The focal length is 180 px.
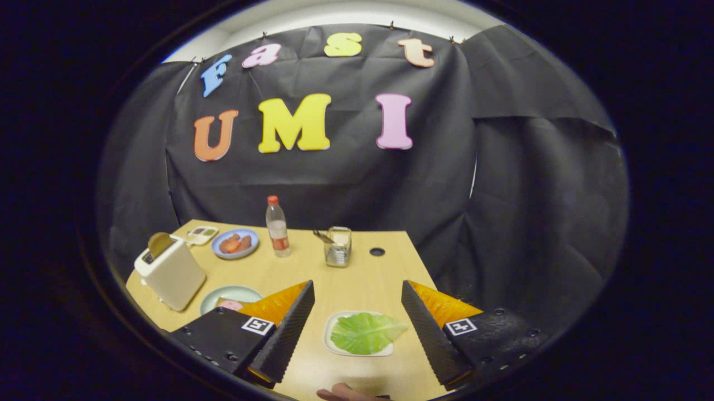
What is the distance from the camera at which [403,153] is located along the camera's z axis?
79.3 cm

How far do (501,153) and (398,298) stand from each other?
2.435ft

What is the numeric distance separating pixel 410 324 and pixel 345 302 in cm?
16.1

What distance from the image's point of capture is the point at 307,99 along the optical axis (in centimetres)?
66.9

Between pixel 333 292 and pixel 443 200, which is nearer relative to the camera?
pixel 333 292

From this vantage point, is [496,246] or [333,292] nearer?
[333,292]

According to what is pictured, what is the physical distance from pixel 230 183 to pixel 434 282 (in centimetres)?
135.9

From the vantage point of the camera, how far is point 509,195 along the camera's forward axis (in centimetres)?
53.8

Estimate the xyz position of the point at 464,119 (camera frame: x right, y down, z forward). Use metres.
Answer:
(0.515, -0.489, 0.693)

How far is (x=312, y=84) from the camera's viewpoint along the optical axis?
0.64 meters

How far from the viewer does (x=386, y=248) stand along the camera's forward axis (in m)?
0.60

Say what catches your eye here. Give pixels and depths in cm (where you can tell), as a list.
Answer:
- table (362, 279): 44.3 cm
- toaster (170, 272)
- white tray (328, 341)
- greens (365, 332): 26.5 cm

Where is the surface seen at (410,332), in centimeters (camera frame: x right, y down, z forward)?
(9.8, 30.2, 26.2)

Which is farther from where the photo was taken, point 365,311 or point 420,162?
point 420,162

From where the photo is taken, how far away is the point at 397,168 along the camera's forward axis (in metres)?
0.82

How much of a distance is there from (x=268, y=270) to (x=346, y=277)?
234 mm

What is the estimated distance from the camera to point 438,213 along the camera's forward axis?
0.87m

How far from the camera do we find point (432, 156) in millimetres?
797
